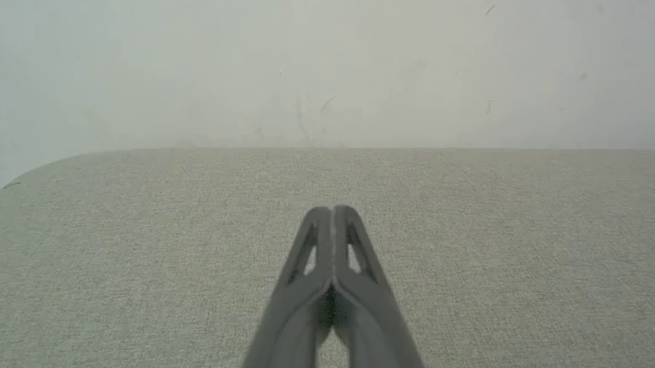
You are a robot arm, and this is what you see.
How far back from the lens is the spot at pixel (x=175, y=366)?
22.4 centimeters
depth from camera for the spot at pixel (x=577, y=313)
23.8 centimeters
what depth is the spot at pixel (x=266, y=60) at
53.9 centimeters
